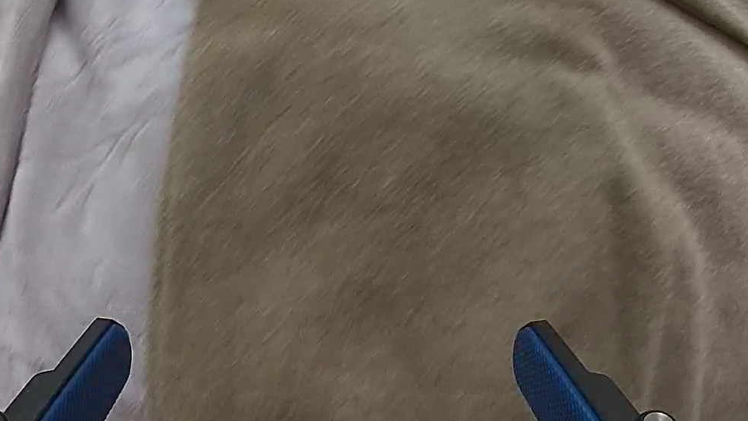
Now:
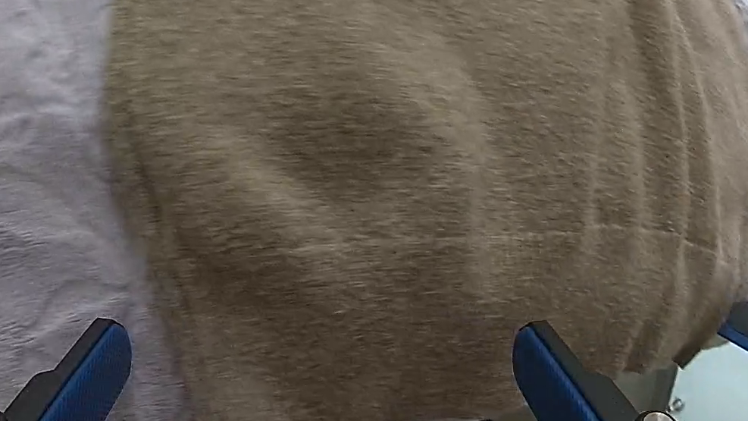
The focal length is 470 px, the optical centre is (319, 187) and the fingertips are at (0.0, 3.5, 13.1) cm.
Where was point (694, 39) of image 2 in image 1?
[719, 255]
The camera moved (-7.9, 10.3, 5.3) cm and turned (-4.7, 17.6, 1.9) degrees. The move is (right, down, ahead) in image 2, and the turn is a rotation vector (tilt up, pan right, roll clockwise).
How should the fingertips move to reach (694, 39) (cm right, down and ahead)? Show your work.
Match in image 1: (719, 255)
Lens distortion: too large to triangulate
Depth ≈ 17.6 cm
Right of the camera ≈ 19.4 cm
Down from the camera ≈ -7.6 cm
From the fingertips = (right, down, depth) - fingertips = (19.4, -7.6, 17.6) - (0.0, 3.5, 13.1) = (19.4, -11.1, 4.5) cm
Between the fingers? no
